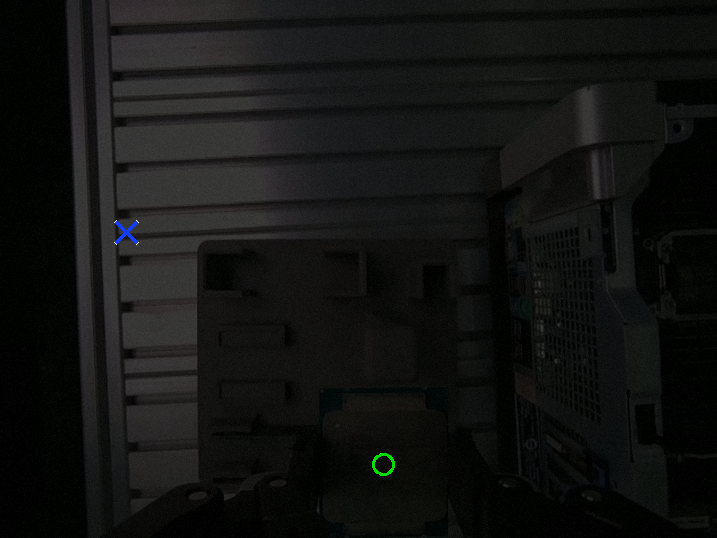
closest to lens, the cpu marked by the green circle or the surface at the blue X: the cpu marked by the green circle
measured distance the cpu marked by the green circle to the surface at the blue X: 32 centimetres
